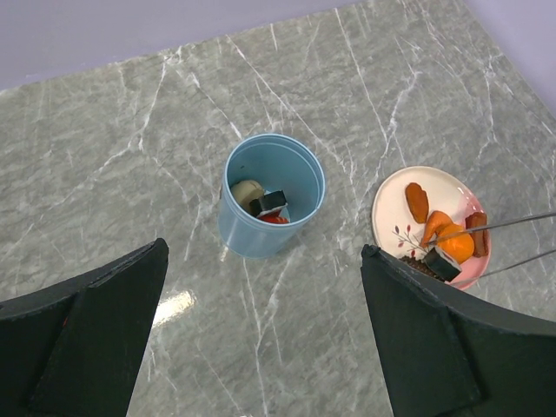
Q1. Does the spot at column 195, row 301 lie farther from the camera than the spot at column 65, row 348? True or false?
A1. True.

Q2. Has the table near column 269, row 321 got more than 13 inches of space between it and the camera? True or false?
A2. True.

Q3. How far does the dark roll near column 441, row 263 lie from the point of view of this shot?
A3. 18.6 inches.

Q4. Please determine whether the spot at column 265, row 348 is closer to the camera than the spot at column 364, row 228. True or false?
A4. True.

Q5. Of the spot at column 488, row 209 and the spot at column 222, row 263, which lies nearer to the camera?
A5. The spot at column 222, row 263.

Q6. Estimate the distance from the camera to the spot at column 321, row 224.
A6. 20.2 inches.

